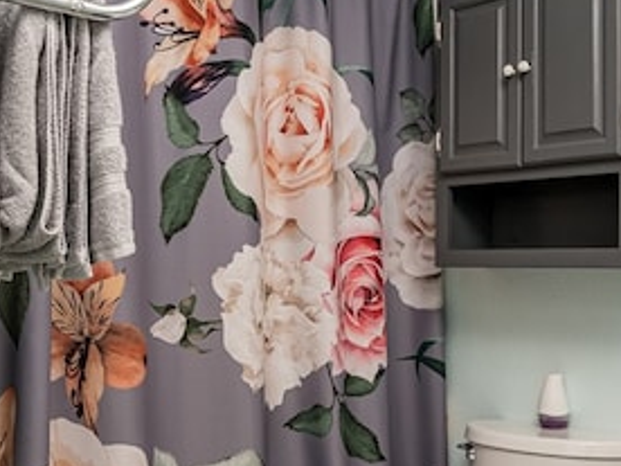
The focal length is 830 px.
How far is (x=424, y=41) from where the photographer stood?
7.31ft

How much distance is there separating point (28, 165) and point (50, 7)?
0.16 m

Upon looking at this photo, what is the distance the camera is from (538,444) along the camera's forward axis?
1.80m

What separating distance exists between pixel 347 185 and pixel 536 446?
77 cm

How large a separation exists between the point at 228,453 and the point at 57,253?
1.04 metres

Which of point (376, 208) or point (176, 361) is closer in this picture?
point (176, 361)

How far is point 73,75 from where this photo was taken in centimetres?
91

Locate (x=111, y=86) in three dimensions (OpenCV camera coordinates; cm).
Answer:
(-21, -16, 94)

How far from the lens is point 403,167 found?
2171mm

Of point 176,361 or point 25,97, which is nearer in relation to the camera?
point 25,97

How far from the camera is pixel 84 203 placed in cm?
92

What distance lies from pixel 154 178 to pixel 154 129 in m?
0.10

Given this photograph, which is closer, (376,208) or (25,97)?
(25,97)

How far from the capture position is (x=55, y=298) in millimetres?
1661

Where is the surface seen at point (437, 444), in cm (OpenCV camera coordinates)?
(34, 57, 221)

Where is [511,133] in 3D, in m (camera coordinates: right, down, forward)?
(0.46, -0.23, 1.84)

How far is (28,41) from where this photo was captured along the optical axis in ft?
2.87

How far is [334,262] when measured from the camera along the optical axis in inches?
80.2

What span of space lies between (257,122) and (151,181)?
0.95 ft

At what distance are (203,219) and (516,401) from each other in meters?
0.91

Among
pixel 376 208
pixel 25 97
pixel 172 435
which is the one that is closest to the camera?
pixel 25 97

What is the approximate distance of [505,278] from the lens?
211 cm

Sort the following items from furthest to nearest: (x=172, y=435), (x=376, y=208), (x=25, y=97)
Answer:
1. (x=376, y=208)
2. (x=172, y=435)
3. (x=25, y=97)
